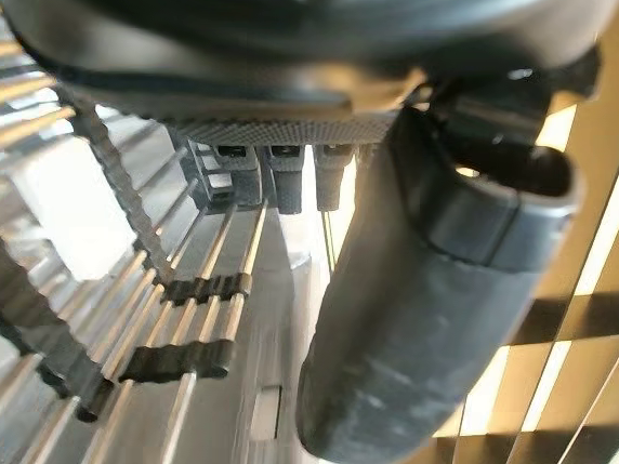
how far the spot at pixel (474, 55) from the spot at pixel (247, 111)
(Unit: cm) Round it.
4 cm
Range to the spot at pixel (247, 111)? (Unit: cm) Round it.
6 cm
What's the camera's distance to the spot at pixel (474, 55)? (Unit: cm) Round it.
5 cm
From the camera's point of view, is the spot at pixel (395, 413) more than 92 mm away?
no
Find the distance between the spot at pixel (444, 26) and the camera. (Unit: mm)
43 mm
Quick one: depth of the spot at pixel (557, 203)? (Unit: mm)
43 mm
